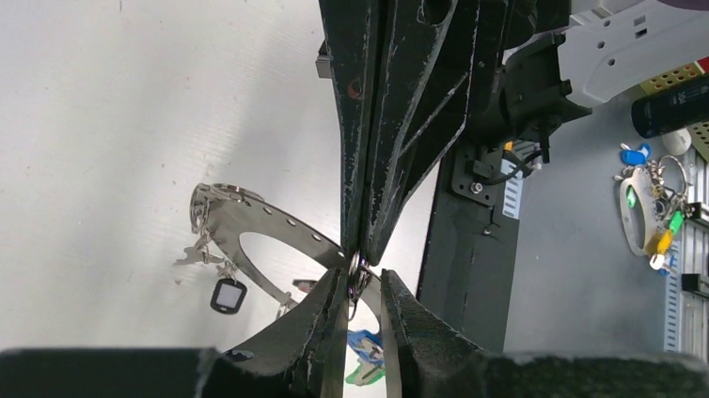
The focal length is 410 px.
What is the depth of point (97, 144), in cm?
33.0
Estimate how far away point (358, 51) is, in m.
0.124
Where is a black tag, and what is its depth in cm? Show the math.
Location: (228, 296)
Edge pixels: (223, 312), (234, 279)
Span in the image = sqrt((234 - 223)^2 + (312 - 279)^2) = 35 px
Real span ≈ 3.0 cm
Distance from the camera = focal length * real span / span in the image = 410 * 3.0 / 35 = 35.1 cm
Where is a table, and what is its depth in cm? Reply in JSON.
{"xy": [77, 141], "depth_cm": 32.4}
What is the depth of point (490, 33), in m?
0.148
